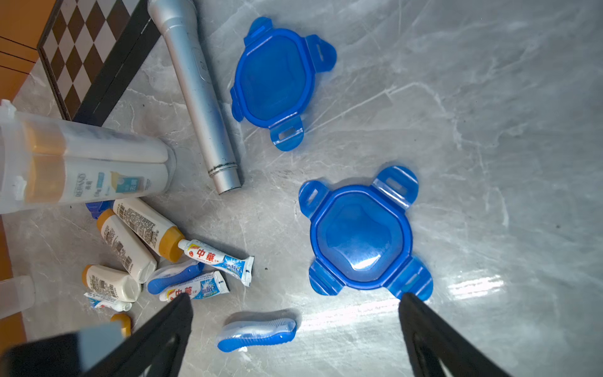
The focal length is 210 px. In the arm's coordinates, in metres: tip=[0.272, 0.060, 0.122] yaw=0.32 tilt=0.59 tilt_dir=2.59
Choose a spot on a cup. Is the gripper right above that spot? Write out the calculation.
Cup: at (81, 160)
Where the gripper would land: (342, 241)
Offset right in the image ~ -0.229 m
Offset up in the image ~ 0.069 m
Image right, in the arm's axes = (cos(yaw), sin(yaw)) = (cos(0.32), sin(0.32)) = (0.949, 0.315)
Image up, in the arm's axes = (-sin(yaw), cos(yaw)) = (-0.315, 0.949)
Move = offset right * image right + offset up * image up = -0.229 * (0.949, 0.315) + 0.069 * (-0.315, 0.949) = (-0.239, -0.007) m
New position = tip + move = (0.272, 0.060) + (-0.239, -0.007) = (0.033, 0.053) m
Length of the move = sqrt((-0.239)**2 + (-0.007)**2) = 0.239 m
Lined up (within 0.02 m)? 0.239 >= 0.02, so no
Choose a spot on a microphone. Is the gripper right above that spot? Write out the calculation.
Microphone: at (199, 94)
Where the gripper would land: (342, 241)
Offset right in the image ~ -0.144 m
Offset up in the image ~ 0.134 m
Image right, in the arm's axes = (cos(yaw), sin(yaw)) = (cos(0.32), sin(0.32)) = (0.949, 0.315)
Image up, in the arm's axes = (-sin(yaw), cos(yaw)) = (-0.315, 0.949)
Move = offset right * image right + offset up * image up = -0.144 * (0.949, 0.315) + 0.134 * (-0.315, 0.949) = (-0.179, 0.082) m
New position = tip + move = (0.272, 0.060) + (-0.179, 0.082) = (0.093, 0.142) m
Length of the move = sqrt((-0.179)**2 + 0.082**2) = 0.197 m
Lined up (within 0.02 m)? 0.197 >= 0.02, so no
